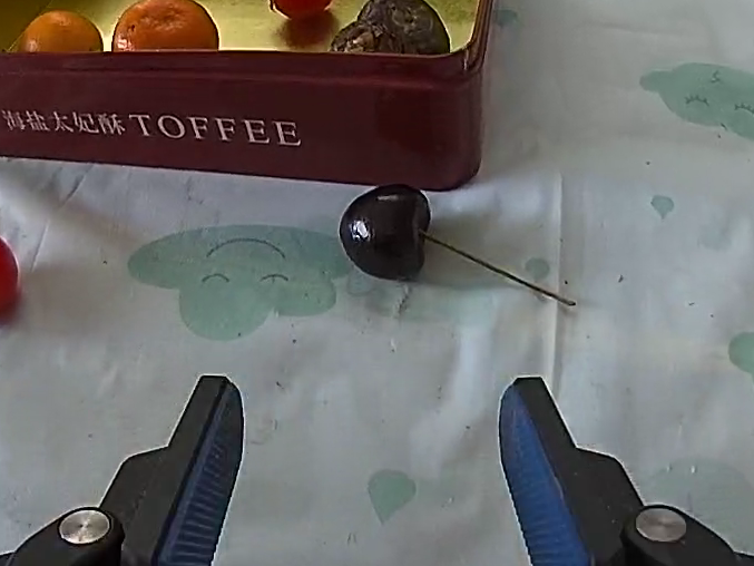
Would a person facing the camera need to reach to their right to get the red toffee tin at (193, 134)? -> yes
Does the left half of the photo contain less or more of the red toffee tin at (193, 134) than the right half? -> more
